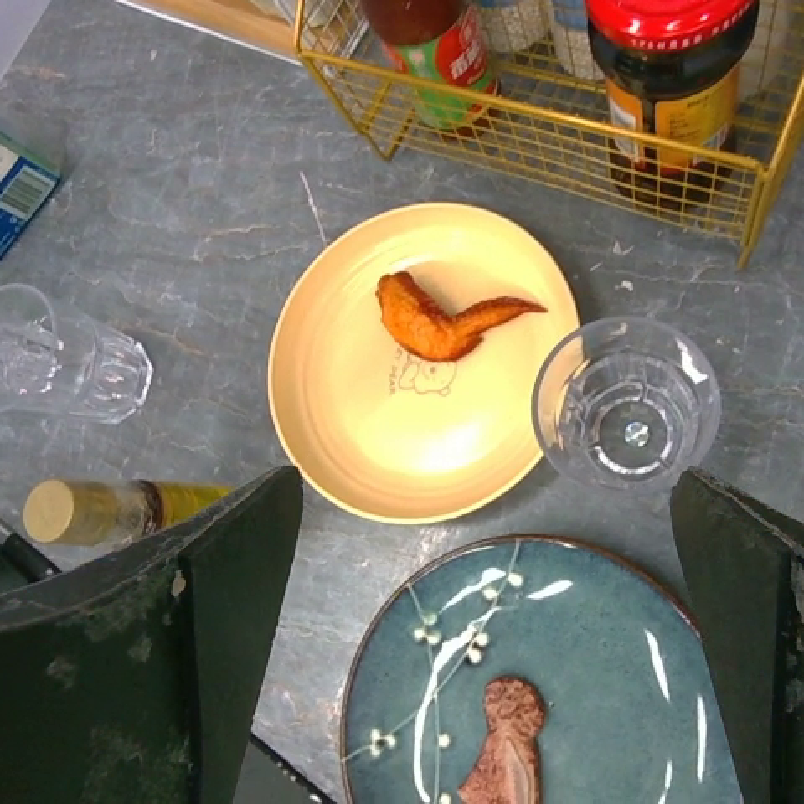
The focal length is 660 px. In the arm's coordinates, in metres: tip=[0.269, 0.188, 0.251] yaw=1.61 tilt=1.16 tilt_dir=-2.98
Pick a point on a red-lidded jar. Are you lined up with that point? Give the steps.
Red-lidded jar: pixel (669, 54)
Going straight down, the gripper lands at: (597, 537)
Gap right in the image ≈ 0.054 m
Gap up in the image ≈ 0.164 m
Image right, in the arm's axes = (cos(yaw), sin(yaw)) = (cos(1.61), sin(1.61)) = (-0.039, 0.999)
Image up, in the arm's axes = (-sin(yaw), cos(yaw)) = (-0.999, -0.039)
Move = gap right · image right + gap up · image up = 0.054 · (-0.039, 0.999) + 0.164 · (-0.999, -0.039) = (-0.166, 0.048) m
Goal = tip + move = (0.269, 0.188) + (-0.166, 0.048) = (0.103, 0.236) m
Length of the move = √((-0.166)² + 0.048²) = 0.173 m
Lined up (within 0.02 m)? 0.173 ≥ 0.02, so no
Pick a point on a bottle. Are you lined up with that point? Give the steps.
Bottle: pixel (66, 511)
Going straight down, the gripper lands at: (597, 537)
Gap right in the image ≈ -0.213 m
Gap up in the image ≈ 0.008 m
Image right, in the arm's axes = (cos(yaw), sin(yaw)) = (cos(1.61), sin(1.61)) = (-0.039, 0.999)
Image up, in the arm's axes = (-sin(yaw), cos(yaw)) = (-0.999, -0.039)
Move = gap right · image right + gap up · image up = -0.213 · (-0.039, 0.999) + 0.008 · (-0.999, -0.039) = (0.000, -0.213) m
Goal = tip + move = (0.269, 0.188) + (0.000, -0.213) = (0.269, -0.025) m
Length of the move = √(0.000² + (-0.213)²) = 0.213 m
Lined up (within 0.02 m)? 0.213 ≥ 0.02, so no
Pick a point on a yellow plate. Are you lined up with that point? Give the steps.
Yellow plate: pixel (401, 436)
Going straight down, the gripper lands at: (597, 537)
Gap right in the image ≈ -0.118 m
Gap up in the image ≈ 0.065 m
Image right, in the arm's axes = (cos(yaw), sin(yaw)) = (cos(1.61), sin(1.61)) = (-0.039, 0.999)
Image up, in the arm's axes = (-sin(yaw), cos(yaw)) = (-0.999, -0.039)
Move = gap right · image right + gap up · image up = -0.118 · (-0.039, 0.999) + 0.065 · (-0.999, -0.039) = (-0.060, -0.120) m
Goal = tip + move = (0.269, 0.188) + (-0.060, -0.120) = (0.209, 0.068) m
Length of the move = √((-0.060)² + (-0.120)²) = 0.134 m
Lined up (within 0.02 m)? 0.134 ≥ 0.02, so no
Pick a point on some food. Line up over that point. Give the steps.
Food: pixel (434, 335)
Going straight down, the gripper lands at: (597, 537)
Gap right in the image ≈ -0.088 m
Gap up in the image ≈ 0.121 m
Image right, in the arm's axes = (cos(yaw), sin(yaw)) = (cos(1.61), sin(1.61)) = (-0.039, 0.999)
Image up, in the arm's axes = (-sin(yaw), cos(yaw)) = (-0.999, -0.039)
Move = gap right · image right + gap up · image up = -0.088 · (-0.039, 0.999) + 0.121 · (-0.999, -0.039) = (-0.117, -0.093) m
Goal = tip + move = (0.269, 0.188) + (-0.117, -0.093) = (0.152, 0.095) m
Length of the move = √((-0.117)² + (-0.093)²) = 0.149 m
Lined up before moving (within 0.02 m)? 0.149 ≥ 0.02, so no
